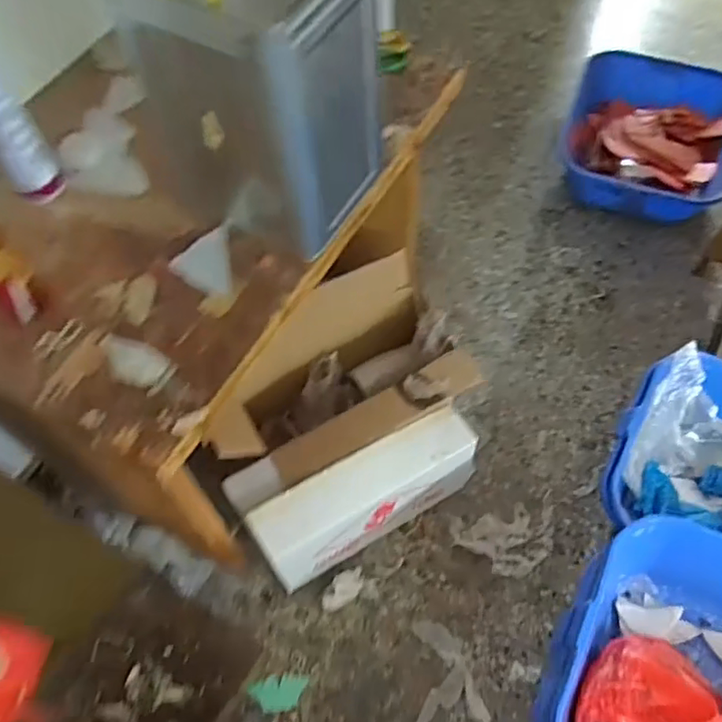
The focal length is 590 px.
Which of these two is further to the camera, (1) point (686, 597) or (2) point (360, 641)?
(2) point (360, 641)

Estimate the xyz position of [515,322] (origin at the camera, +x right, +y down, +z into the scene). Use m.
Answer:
(0.454, -0.096, 1.750)

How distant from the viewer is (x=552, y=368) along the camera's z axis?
166.2 centimetres

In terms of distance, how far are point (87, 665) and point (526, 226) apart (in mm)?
1707

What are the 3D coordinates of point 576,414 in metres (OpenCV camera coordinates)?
(0.587, 0.152, 1.564)

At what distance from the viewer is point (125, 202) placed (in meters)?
1.023

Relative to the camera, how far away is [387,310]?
1.479 m

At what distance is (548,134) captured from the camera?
2.115 meters

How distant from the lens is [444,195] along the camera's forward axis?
205.0 centimetres

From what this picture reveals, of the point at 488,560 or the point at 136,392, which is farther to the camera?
the point at 488,560

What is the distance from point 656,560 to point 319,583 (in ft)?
2.461

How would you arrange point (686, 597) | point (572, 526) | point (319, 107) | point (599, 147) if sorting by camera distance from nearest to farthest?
point (319, 107), point (686, 597), point (572, 526), point (599, 147)

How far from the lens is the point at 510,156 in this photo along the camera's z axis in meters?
2.148

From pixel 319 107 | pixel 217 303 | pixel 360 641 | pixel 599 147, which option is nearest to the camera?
pixel 319 107

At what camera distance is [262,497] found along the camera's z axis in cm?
120.4

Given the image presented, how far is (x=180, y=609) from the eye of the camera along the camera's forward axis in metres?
1.179

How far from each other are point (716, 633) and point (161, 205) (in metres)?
1.289

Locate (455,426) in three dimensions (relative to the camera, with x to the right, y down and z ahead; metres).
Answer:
(0.203, 0.144, 1.239)

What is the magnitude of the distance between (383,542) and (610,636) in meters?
0.554

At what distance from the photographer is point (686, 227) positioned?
1.946 metres

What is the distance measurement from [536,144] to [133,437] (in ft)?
5.882

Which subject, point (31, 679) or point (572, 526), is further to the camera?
point (572, 526)

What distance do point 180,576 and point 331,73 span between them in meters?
1.106
